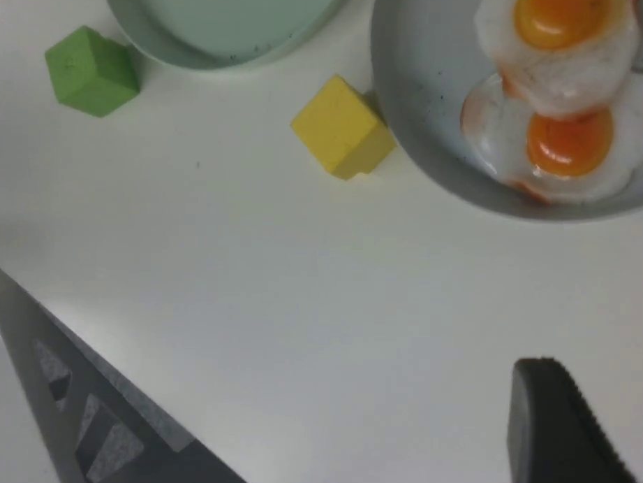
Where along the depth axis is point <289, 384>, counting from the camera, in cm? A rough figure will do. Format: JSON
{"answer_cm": 35}

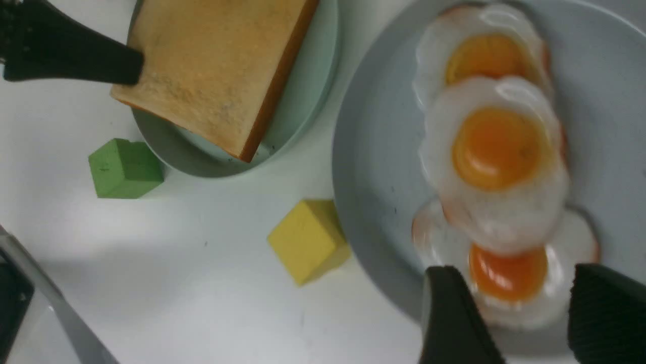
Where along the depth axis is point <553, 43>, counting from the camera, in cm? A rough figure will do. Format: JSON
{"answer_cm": 24}

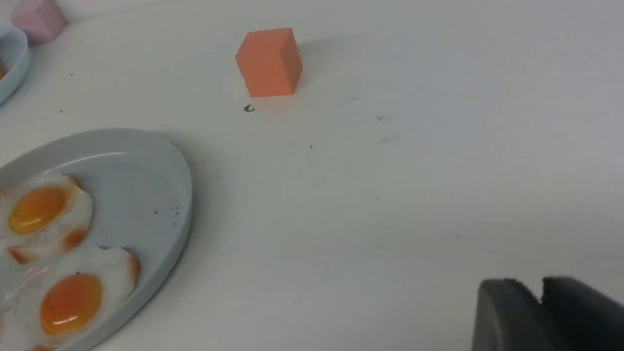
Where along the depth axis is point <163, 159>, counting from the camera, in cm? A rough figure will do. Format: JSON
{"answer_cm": 39}

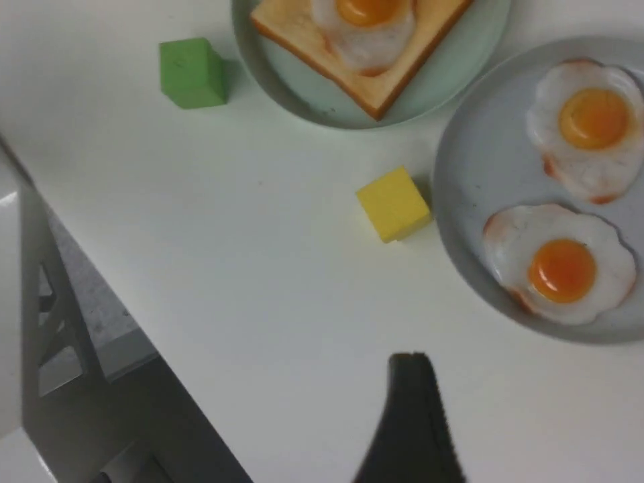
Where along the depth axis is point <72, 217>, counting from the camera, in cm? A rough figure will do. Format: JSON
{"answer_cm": 46}

